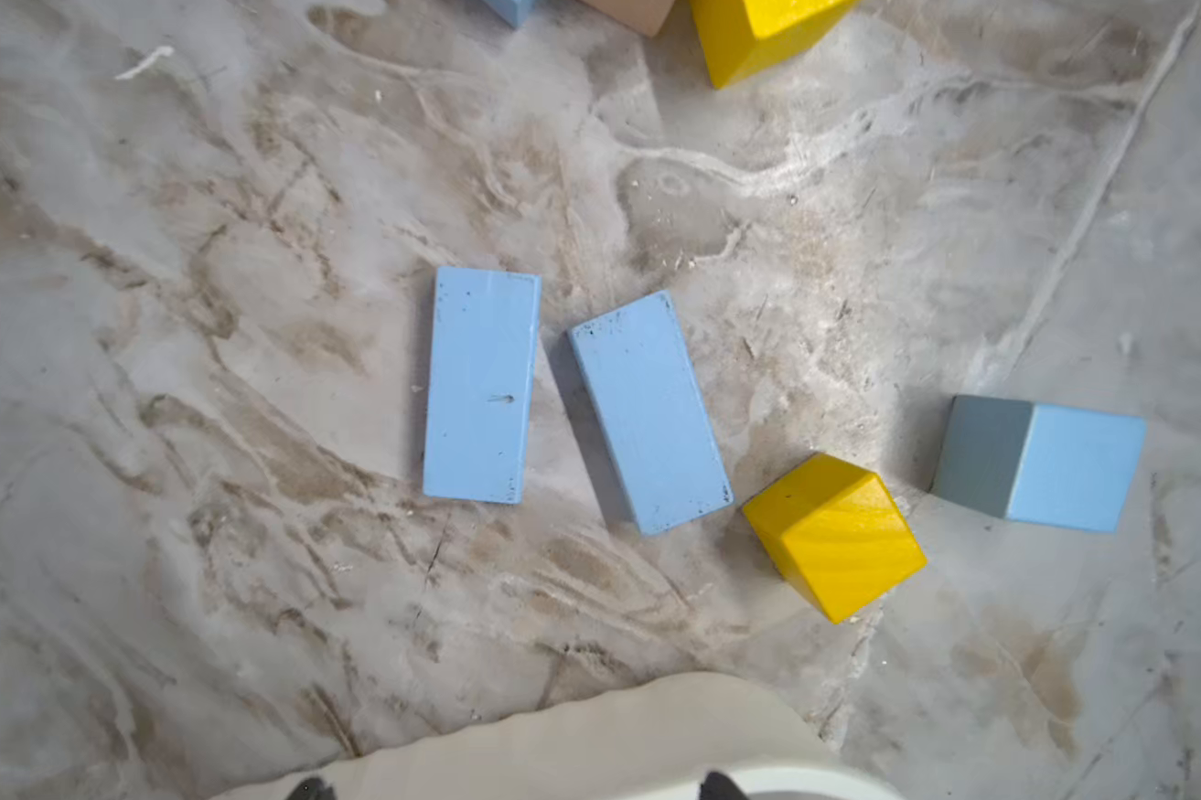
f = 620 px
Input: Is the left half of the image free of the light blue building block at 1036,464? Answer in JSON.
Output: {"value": "yes"}
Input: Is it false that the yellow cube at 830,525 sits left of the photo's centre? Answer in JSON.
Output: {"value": "yes"}
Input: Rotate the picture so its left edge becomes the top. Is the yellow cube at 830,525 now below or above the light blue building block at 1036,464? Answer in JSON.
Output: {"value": "above"}
